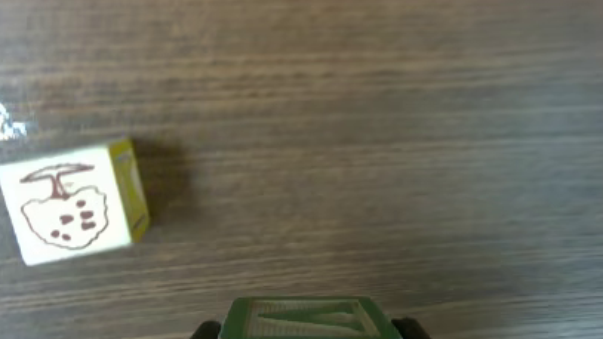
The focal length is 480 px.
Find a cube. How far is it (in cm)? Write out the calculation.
Position in the image: (71, 191)
Edge pixels: (64, 153), (86, 254)
Apparent size = √((86 − 64)² + (254 − 153)²) = 103 px
True size ≈ 2.9 cm
Depth = focal length × true size ÷ apparent size = 480 × 2.9 ÷ 103 = 13.5 cm
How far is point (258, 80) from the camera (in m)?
0.17
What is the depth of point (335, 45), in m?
0.17
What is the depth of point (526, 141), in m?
0.18
